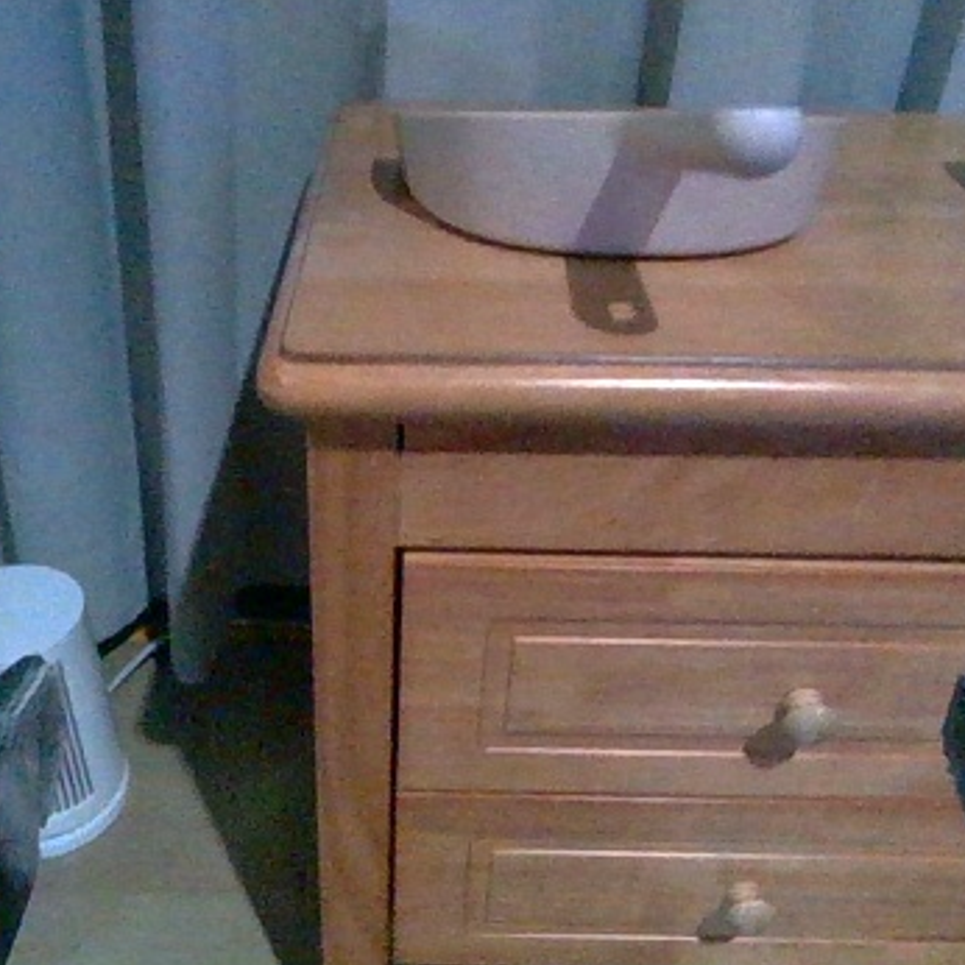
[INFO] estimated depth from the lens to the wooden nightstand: 0.469 meters
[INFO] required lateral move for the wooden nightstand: right
